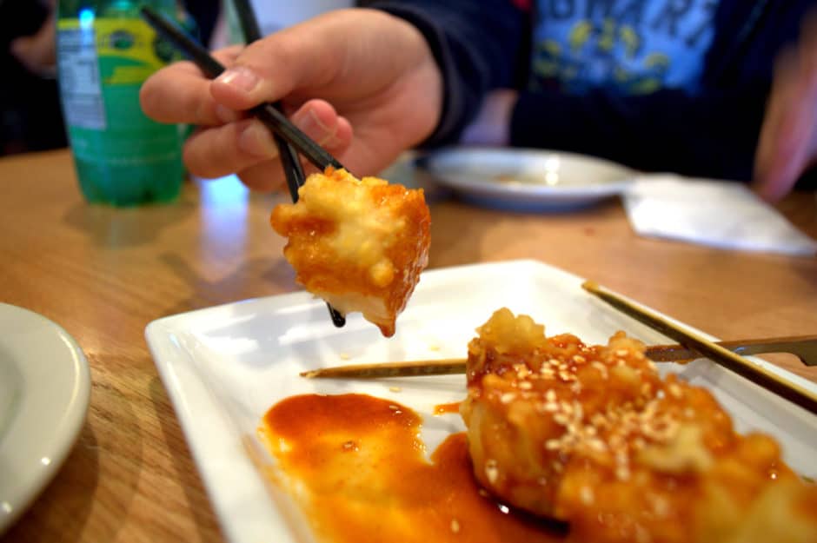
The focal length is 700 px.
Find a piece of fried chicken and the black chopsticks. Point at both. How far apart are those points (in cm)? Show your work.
Piece of fried chicken: pixel (357, 242), depth ≈ 22.4 cm
Black chopsticks: pixel (261, 112), depth ≈ 30.1 cm
Offset in the image plane ≈ 7.5 cm
Depth offset = 30.1 - 22.4 = 7.7 cm
Straight-line distance = √(offset in the image plane² + depth offset²) = √(7.5² + 7.7²) = 10.7 cm
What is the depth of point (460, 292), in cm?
30.8
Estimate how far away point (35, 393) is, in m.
0.20
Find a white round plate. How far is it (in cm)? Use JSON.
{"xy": [527, 176], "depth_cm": 52.3}
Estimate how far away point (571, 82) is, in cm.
64.3
